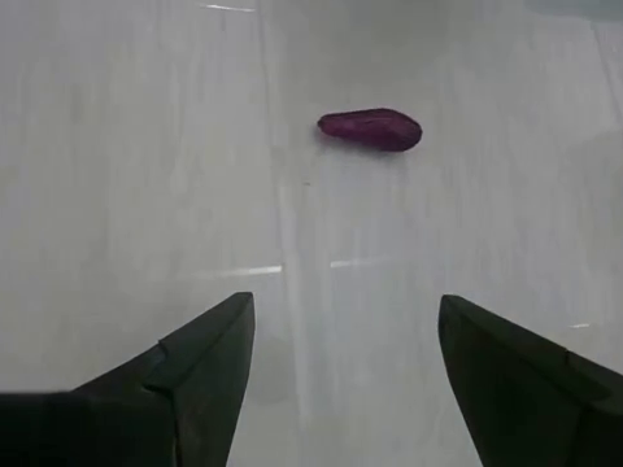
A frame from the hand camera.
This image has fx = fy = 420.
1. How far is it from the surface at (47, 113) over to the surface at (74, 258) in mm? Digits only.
74
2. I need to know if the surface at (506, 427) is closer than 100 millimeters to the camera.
yes
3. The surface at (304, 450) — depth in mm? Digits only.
208
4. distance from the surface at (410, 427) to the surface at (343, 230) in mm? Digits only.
113
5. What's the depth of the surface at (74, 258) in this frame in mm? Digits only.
196
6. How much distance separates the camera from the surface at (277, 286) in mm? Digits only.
222
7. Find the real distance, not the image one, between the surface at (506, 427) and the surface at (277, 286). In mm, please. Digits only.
155
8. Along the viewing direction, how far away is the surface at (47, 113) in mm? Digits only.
206
